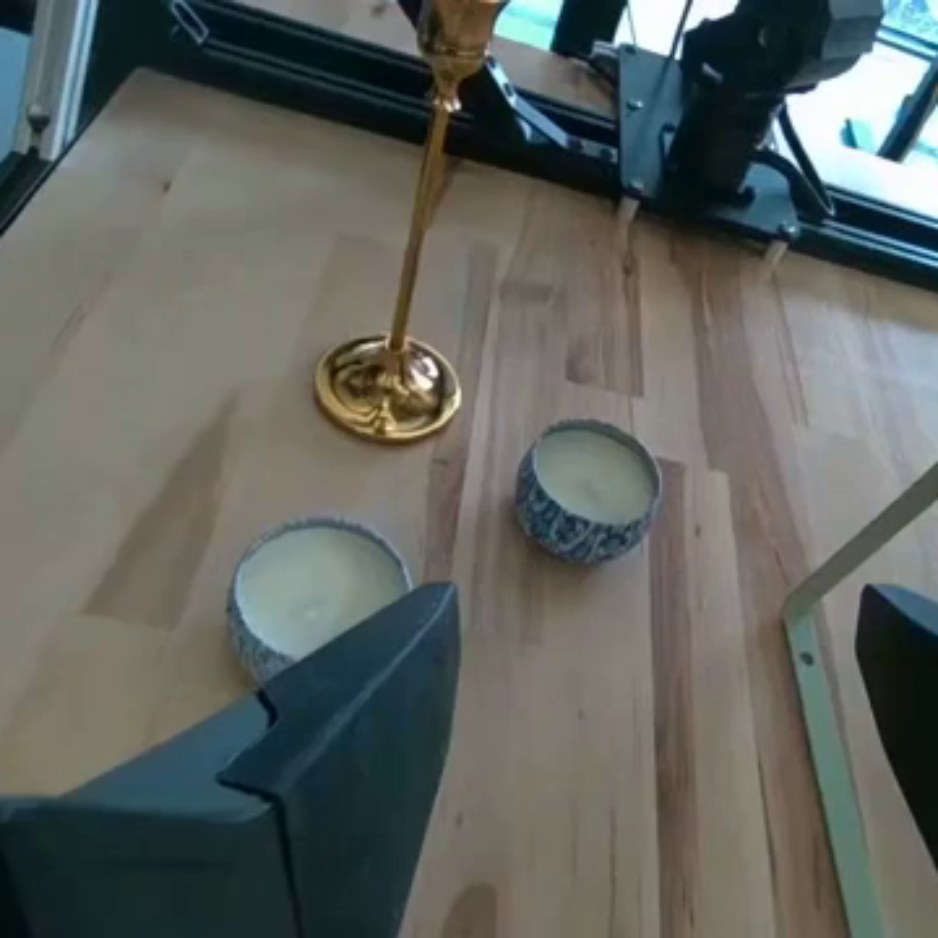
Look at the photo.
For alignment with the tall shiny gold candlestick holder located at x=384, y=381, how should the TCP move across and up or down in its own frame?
Move 10.8 cm left and 4.1 cm down.
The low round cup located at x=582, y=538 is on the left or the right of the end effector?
Left, I think.
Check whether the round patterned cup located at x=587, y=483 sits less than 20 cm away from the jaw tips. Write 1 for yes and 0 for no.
0
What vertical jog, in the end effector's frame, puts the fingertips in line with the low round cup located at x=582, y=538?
It's 9.2 cm down in the gripper's frame.
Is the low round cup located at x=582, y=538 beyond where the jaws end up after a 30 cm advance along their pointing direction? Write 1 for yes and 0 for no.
0
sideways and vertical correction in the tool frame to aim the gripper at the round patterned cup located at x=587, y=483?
Move 1.5 cm left and 7.6 cm down.
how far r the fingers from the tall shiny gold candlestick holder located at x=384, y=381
30.1 cm.
